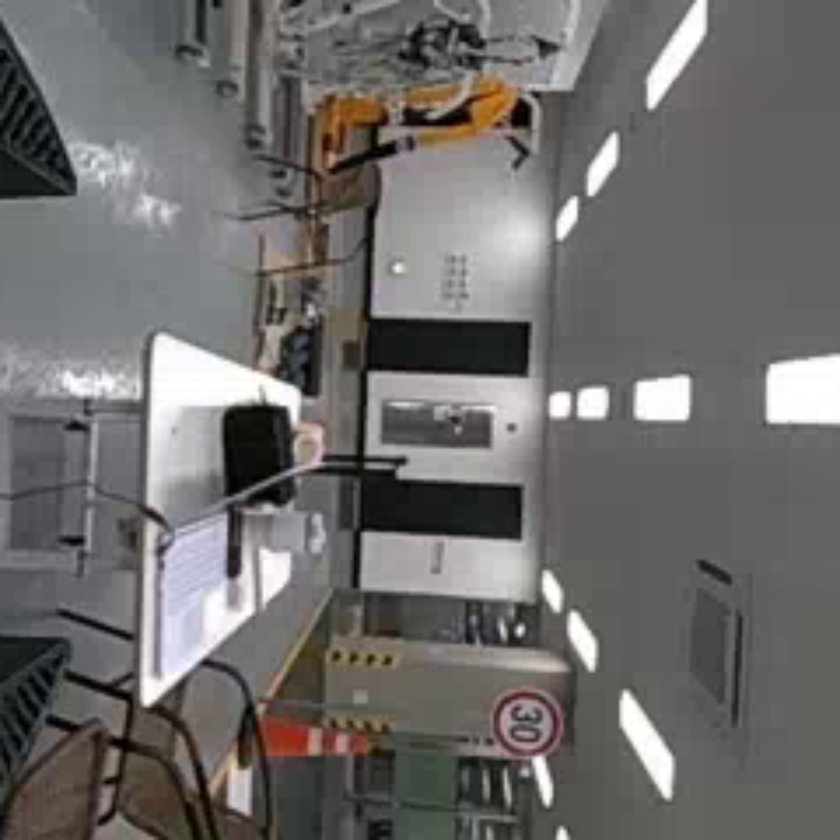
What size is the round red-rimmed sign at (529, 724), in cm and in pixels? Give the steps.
Real size ≈ 42.4 cm
Edge pixels: (495, 724), (561, 724)
Size in pixels = 561 − 495 = 66 px
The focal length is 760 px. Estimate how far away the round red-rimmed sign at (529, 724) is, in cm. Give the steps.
Depth = focal length × real size ÷ size in pixels = 760 × 42.4 ÷ 66 = 488.2 cm
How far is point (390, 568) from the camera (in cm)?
965.7
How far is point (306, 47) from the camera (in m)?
4.792
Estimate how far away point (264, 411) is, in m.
1.567
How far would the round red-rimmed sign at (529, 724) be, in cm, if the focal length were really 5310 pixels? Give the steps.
Depth = focal length × real size ÷ size in pixels = 5310 × 42.4 ÷ 66 = 3411.3 cm
